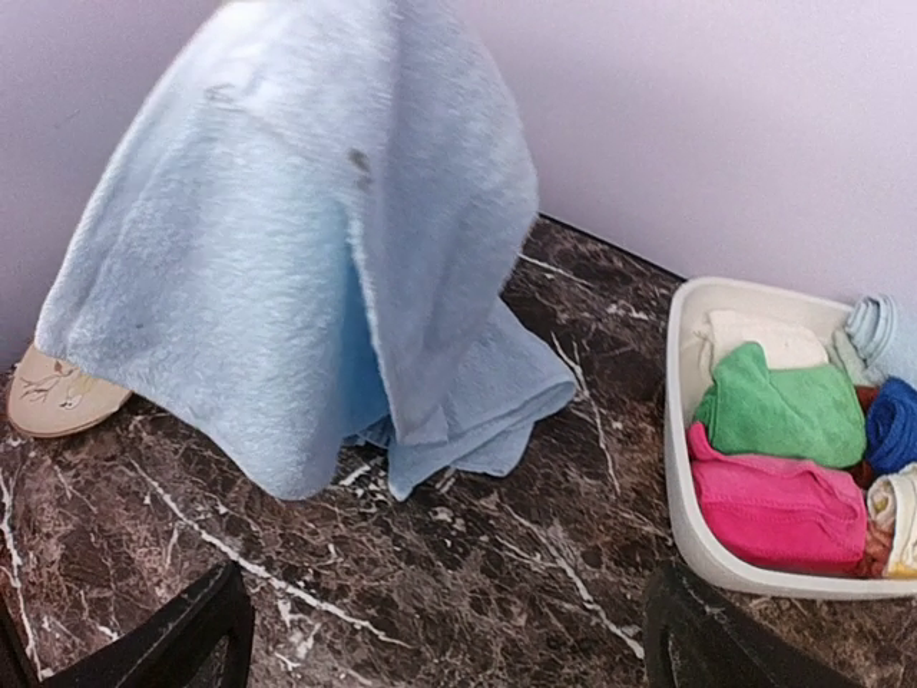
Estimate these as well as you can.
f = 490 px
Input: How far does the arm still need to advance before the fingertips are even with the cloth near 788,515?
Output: 12.0 cm.
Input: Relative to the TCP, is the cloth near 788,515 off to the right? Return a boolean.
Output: True
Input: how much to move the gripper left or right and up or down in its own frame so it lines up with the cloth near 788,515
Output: 22.4 cm to the right and 12.2 cm down.
